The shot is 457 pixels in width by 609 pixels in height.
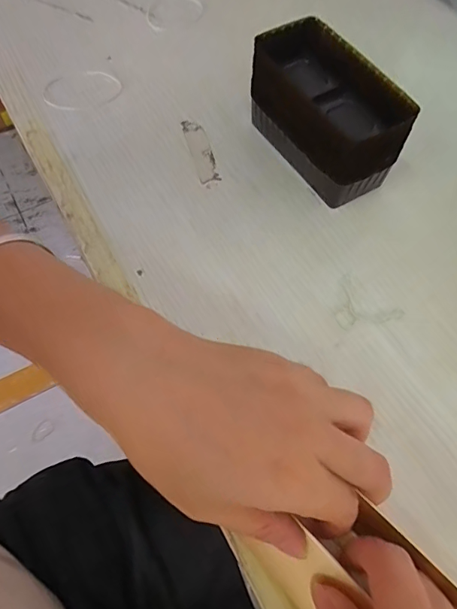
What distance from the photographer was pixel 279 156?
331 mm

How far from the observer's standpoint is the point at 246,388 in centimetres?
17.3

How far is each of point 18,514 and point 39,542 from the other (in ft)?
0.12

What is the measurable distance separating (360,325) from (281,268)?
0.06 meters

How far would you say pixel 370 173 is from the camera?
0.960ft

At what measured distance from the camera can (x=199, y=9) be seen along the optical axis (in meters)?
0.43

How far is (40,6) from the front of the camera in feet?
1.43

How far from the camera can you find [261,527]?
0.601 feet

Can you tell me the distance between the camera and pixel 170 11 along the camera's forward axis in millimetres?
439

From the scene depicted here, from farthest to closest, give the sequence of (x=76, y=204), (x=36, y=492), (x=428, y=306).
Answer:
(x=36, y=492), (x=76, y=204), (x=428, y=306)

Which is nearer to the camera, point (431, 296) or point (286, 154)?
point (431, 296)

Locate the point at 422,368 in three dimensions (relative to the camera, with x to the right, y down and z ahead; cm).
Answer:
(11.4, 3.8, 25.6)

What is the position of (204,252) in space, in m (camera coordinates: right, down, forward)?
(-0.016, -0.035, 0.298)

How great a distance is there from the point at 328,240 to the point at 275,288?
0.181ft

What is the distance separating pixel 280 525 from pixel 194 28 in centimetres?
42.3

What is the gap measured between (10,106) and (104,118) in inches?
3.01

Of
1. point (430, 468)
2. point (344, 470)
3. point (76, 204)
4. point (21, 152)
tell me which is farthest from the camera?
point (21, 152)

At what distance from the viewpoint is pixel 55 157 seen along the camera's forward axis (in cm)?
32.6

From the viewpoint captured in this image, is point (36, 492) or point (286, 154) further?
point (36, 492)

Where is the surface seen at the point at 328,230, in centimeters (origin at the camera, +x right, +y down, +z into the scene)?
(7.0, -5.2, 30.7)

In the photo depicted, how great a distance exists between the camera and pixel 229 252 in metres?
0.30

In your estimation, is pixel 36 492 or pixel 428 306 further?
pixel 36 492

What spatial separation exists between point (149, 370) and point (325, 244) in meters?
0.18
